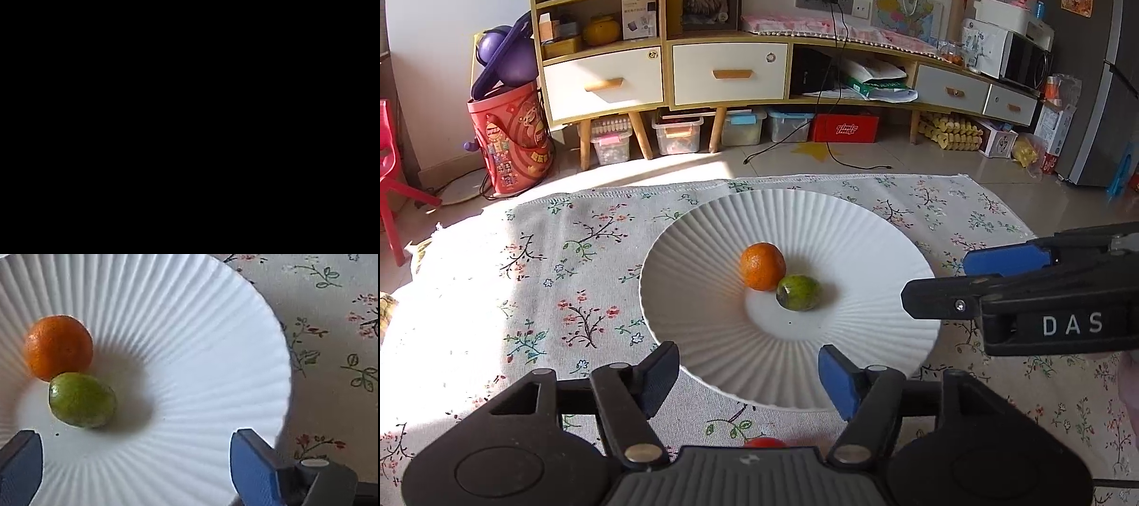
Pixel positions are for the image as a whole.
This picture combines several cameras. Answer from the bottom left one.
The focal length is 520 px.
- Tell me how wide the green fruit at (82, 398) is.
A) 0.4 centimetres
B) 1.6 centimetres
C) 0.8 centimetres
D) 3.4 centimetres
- D
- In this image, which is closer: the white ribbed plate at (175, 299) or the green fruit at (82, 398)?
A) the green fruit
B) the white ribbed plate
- A
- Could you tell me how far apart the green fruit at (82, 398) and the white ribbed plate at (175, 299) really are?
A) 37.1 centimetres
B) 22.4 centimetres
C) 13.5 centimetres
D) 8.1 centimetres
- D
